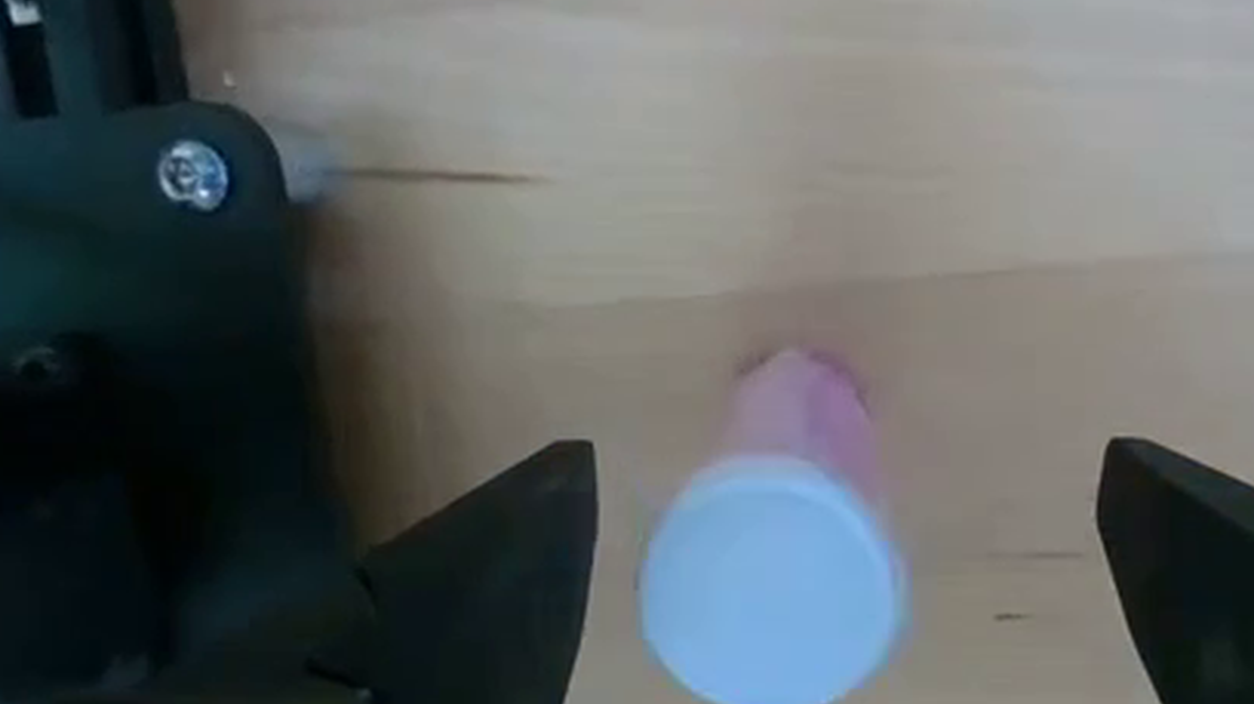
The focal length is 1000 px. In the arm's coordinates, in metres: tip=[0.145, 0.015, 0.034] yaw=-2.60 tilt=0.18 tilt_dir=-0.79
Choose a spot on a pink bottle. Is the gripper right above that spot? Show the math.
Pink bottle: pixel (782, 561)
Spot straight below the gripper: (841, 489)
Error right in the image ≈ -0.007 m
Error up in the image ≈ -0.003 m
Image right, in the arm's axes = (cos(yaw), sin(yaw)) = (cos(-2.60), sin(-2.60)) = (-0.857, -0.516)
Image up, in the arm's axes = (-sin(yaw), cos(yaw)) = (0.516, -0.857)
Move = error right · image right + error up · image up = -0.007 · (-0.857, -0.516) + (-0.003) · (0.516, -0.857) = (0.004, 0.006) m
Target = tip + move = (0.145, 0.015) + (0.004, 0.006) = (0.149, 0.021) m
Distance to move = √(0.004² + 0.006²) = 0.007 m
Lined up (within 0.02 m)? 0.007 < 0.02, so yes
